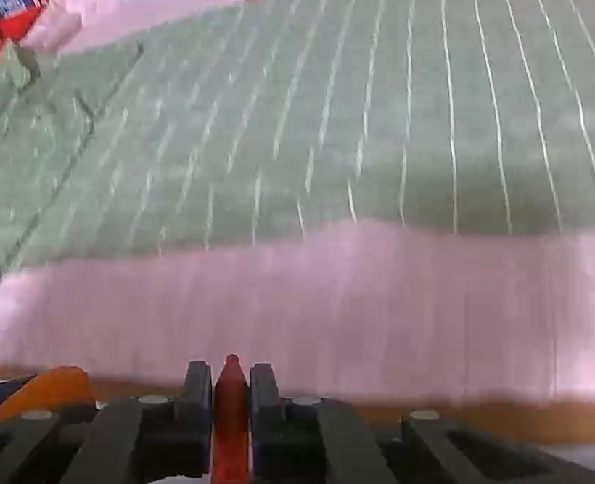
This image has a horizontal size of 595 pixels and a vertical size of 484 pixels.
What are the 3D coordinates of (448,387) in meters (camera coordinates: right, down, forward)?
(0.066, 0.062, 0.219)

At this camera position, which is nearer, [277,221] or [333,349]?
[333,349]

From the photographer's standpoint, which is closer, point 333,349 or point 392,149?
point 333,349

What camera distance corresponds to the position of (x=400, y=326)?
0.242 metres

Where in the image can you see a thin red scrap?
[231, 421]

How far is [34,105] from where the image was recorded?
50.7cm

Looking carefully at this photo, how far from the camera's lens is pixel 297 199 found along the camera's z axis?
1.021ft

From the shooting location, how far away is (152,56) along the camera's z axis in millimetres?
510

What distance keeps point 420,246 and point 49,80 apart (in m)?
0.475

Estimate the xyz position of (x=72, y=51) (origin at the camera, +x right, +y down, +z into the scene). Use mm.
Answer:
(-269, -235, 588)

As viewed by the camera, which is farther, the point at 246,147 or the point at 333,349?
the point at 246,147

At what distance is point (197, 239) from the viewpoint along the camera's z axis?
1.026ft

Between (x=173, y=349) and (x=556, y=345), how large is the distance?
7.30 inches

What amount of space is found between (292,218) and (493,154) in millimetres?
123

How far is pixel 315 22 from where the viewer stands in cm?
46.5

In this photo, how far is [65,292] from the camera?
1.027 ft

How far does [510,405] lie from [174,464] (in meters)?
0.166

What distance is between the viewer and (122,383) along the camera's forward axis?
0.262 m
